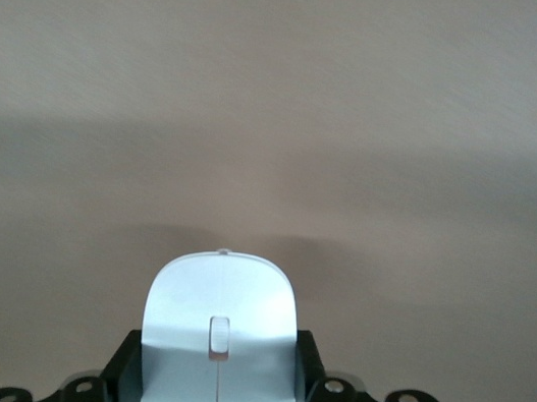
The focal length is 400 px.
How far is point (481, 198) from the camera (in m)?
0.183
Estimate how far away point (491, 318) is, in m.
0.196
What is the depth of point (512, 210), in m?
0.183
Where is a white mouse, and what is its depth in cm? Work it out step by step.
Pixel: (219, 332)
Edges: (141, 352), (294, 354)
Apparent span = √((294 − 141)² + (354 − 352)²) = 153 px
Real span ≈ 5.4 cm
Distance from the camera = focal length × real span / apparent span = 400 × 5.4 / 153 = 14.1 cm
